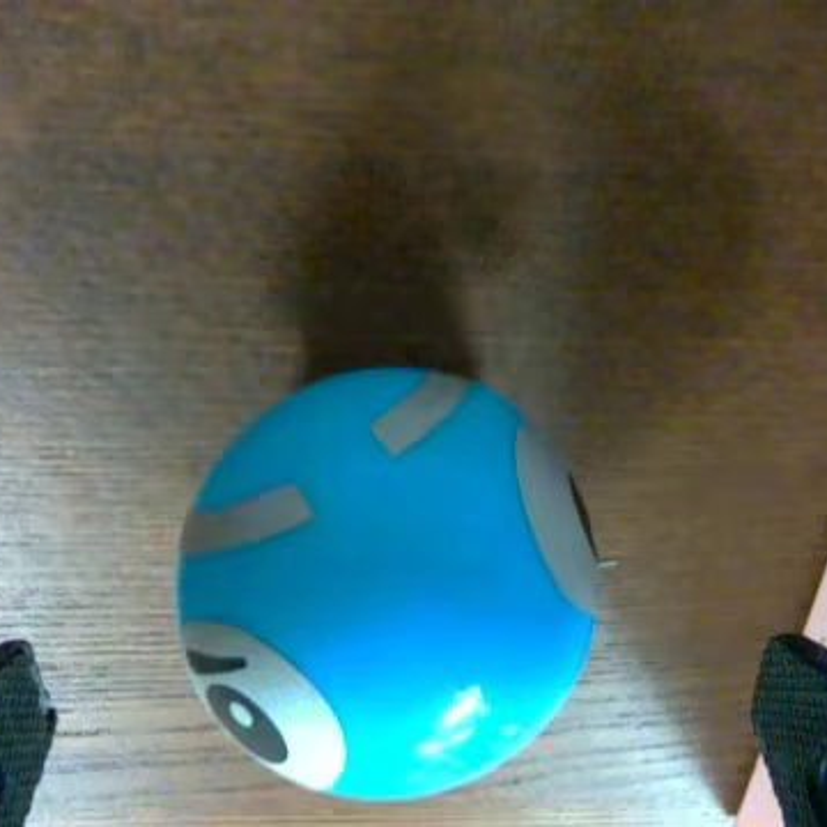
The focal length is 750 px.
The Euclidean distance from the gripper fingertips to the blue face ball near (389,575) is 2.0 cm.
